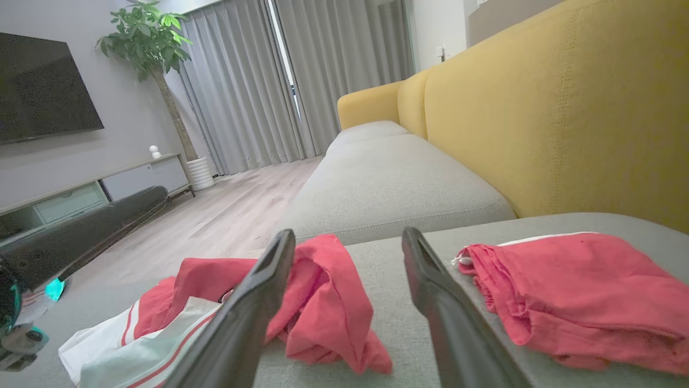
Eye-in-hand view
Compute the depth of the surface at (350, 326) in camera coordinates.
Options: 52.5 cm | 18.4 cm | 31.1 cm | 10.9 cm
18.4 cm
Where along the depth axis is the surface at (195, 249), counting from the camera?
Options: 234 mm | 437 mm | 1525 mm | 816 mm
1525 mm
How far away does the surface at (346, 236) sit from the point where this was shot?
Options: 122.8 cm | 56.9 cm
56.9 cm
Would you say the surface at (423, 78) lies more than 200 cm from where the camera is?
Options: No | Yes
No
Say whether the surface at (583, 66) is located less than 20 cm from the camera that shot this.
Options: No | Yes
No
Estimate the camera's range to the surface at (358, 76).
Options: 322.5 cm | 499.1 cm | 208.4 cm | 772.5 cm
322.5 cm
